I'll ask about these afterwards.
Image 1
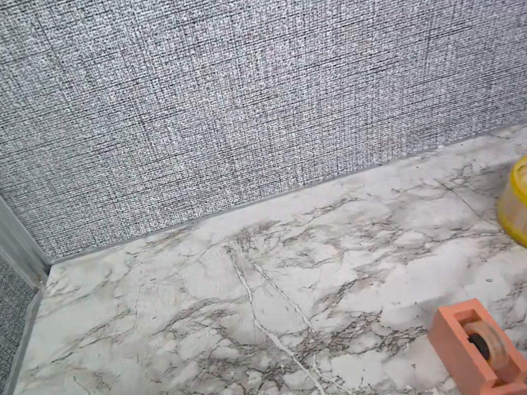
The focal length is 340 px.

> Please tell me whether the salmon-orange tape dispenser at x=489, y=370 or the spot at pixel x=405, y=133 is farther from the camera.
the spot at pixel x=405, y=133
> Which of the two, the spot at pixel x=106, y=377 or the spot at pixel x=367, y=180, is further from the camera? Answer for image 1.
the spot at pixel x=367, y=180
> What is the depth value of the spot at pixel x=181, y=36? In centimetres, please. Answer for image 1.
about 50.4 cm
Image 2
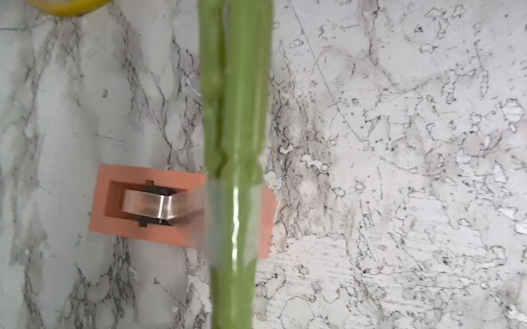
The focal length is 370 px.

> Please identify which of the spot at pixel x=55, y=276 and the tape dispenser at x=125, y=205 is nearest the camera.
the tape dispenser at x=125, y=205
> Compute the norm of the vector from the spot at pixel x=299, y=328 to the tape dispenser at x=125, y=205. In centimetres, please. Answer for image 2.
about 13.6 cm
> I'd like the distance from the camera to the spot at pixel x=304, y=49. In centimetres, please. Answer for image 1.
about 55.9 cm
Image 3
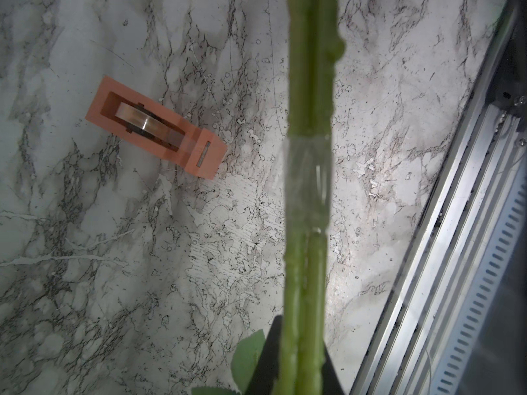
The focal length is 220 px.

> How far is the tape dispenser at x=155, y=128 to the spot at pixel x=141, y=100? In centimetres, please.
about 2.6 cm
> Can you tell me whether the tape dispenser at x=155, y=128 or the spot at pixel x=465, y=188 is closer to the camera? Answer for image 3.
the tape dispenser at x=155, y=128
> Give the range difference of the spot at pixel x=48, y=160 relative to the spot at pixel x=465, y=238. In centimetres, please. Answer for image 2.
about 6.2 cm
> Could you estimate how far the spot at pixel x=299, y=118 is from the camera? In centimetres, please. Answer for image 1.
about 61.1 cm
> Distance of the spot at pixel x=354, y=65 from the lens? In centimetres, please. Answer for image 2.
about 27.3 cm
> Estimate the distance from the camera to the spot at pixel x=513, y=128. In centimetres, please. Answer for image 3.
about 25.4 cm
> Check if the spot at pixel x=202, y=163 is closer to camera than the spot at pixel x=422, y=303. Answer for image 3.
yes
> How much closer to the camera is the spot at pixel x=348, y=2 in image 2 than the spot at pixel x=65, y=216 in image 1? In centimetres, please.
30.4 cm
